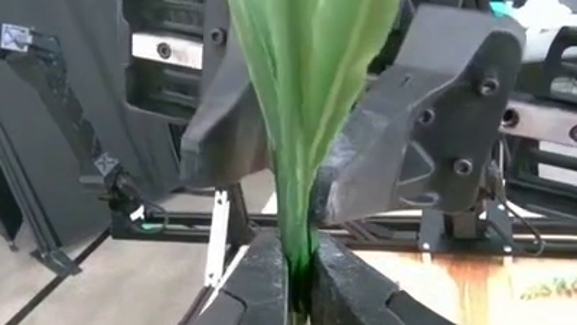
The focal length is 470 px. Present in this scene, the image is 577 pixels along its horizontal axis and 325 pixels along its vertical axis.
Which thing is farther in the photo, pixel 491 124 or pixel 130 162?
pixel 130 162

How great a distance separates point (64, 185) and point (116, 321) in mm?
859

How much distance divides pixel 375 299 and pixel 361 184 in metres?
0.036

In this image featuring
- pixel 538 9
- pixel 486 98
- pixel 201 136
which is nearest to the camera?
pixel 201 136

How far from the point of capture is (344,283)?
0.254 ft

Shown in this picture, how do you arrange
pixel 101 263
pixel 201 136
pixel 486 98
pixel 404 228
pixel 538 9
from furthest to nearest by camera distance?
pixel 101 263
pixel 538 9
pixel 404 228
pixel 486 98
pixel 201 136

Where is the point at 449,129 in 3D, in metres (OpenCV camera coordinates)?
(0.048, -0.010, 0.143)

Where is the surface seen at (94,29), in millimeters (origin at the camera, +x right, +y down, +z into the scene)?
(-987, -674, 2312)

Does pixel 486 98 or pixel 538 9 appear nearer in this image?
pixel 486 98

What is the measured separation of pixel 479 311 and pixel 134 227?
60.9cm

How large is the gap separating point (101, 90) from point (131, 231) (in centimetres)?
175.8

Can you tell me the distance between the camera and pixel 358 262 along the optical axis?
3.44 inches

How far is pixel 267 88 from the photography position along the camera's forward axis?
93 mm

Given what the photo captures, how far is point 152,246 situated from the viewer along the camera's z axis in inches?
94.31

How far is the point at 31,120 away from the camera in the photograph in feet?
7.188

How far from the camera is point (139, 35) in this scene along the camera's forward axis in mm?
184

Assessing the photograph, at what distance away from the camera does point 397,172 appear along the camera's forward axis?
0.122 m

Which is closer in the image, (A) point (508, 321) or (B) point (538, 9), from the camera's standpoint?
(A) point (508, 321)

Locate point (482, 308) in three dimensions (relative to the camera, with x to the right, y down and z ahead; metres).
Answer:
(0.242, 0.183, 0.596)

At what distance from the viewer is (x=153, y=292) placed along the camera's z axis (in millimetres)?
2052

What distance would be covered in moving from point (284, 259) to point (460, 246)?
0.651 meters

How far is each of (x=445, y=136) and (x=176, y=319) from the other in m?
1.899

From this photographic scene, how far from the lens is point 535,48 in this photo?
153mm
